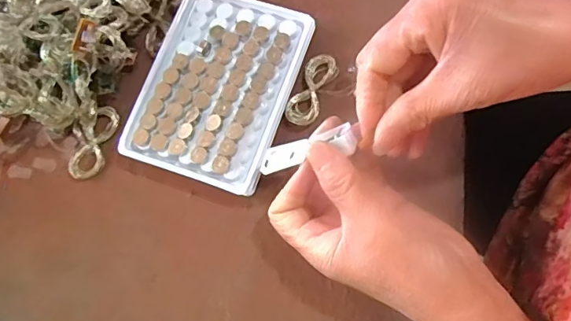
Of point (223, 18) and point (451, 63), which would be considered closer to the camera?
point (451, 63)

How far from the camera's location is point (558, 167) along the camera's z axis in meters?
0.369

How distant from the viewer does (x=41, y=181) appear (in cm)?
35.0

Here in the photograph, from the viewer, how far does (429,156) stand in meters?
0.298

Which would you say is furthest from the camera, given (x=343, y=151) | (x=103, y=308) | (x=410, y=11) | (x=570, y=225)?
(x=103, y=308)

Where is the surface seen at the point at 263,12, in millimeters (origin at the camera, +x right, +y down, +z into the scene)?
(-15, -103, 333)

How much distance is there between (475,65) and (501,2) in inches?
1.28

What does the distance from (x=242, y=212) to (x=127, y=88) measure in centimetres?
13.0

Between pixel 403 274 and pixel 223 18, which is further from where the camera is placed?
pixel 223 18

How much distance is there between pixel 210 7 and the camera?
341 millimetres

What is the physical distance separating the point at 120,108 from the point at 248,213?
124 mm

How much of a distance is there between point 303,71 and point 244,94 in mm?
44

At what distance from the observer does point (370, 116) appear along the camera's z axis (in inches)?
9.59

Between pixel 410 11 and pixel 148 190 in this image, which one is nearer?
pixel 410 11

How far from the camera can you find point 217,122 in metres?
0.315

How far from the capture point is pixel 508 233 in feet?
1.303

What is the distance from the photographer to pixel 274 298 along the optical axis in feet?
0.994

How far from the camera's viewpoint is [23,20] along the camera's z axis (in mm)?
309

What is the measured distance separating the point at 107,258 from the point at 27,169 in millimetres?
92

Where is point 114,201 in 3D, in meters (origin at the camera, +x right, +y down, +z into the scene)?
(-0.118, 0.028, 0.338)

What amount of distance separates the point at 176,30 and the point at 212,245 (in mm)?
152

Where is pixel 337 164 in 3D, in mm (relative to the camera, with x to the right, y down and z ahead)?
(28, 2, 252)

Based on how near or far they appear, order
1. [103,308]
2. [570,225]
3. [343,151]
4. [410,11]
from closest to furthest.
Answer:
[410,11] < [343,151] < [570,225] < [103,308]
